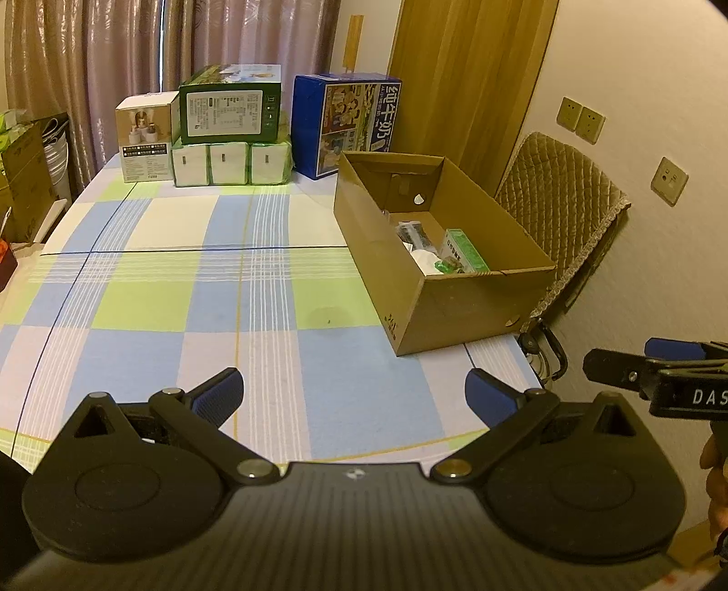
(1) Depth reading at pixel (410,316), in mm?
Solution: 369 millimeters
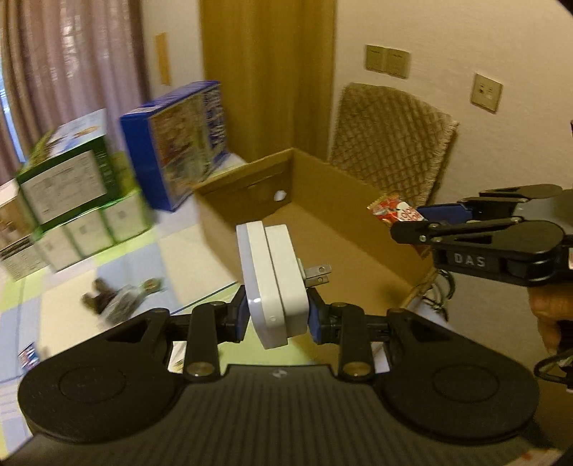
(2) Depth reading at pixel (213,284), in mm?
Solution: 421 millimeters
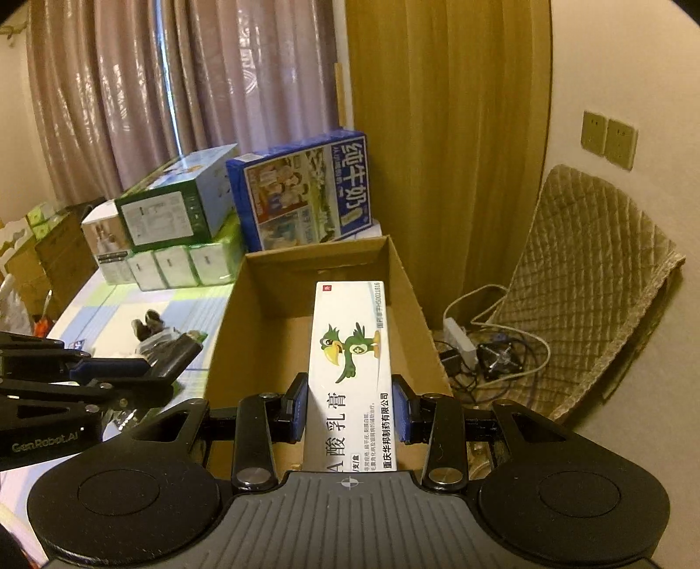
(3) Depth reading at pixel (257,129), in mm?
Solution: 1320 millimeters
